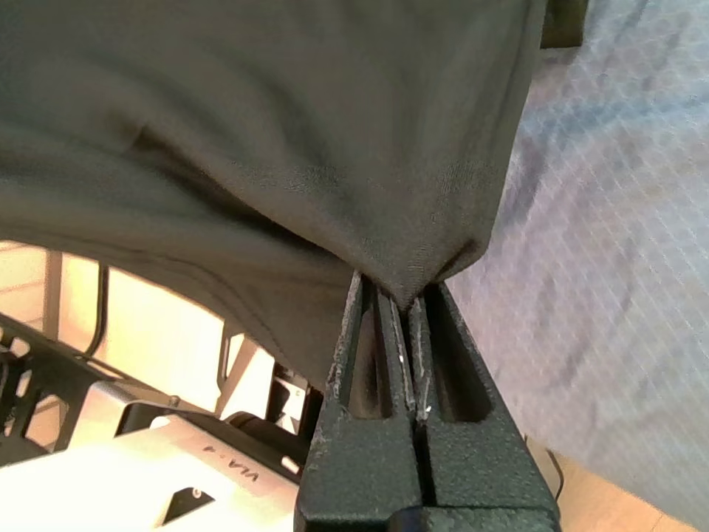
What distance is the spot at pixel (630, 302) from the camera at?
about 23.3 cm
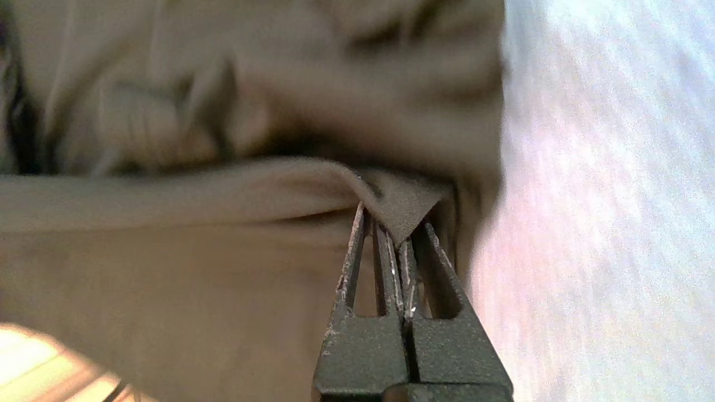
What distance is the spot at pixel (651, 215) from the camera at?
about 12.5 cm
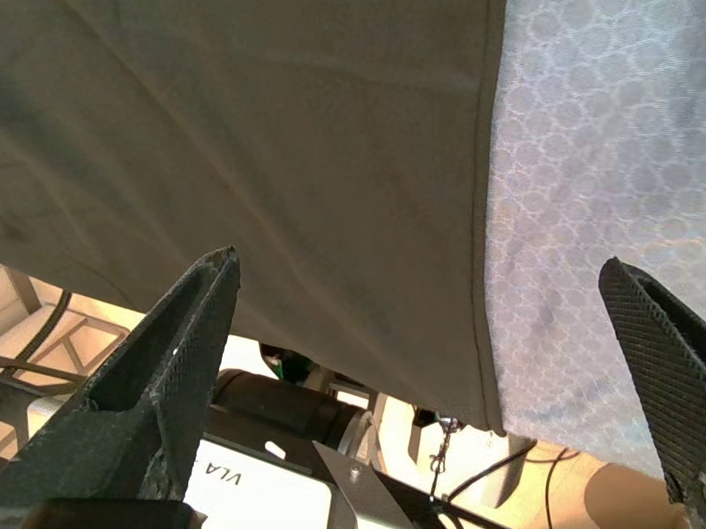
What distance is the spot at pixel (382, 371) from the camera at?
about 22.1 cm
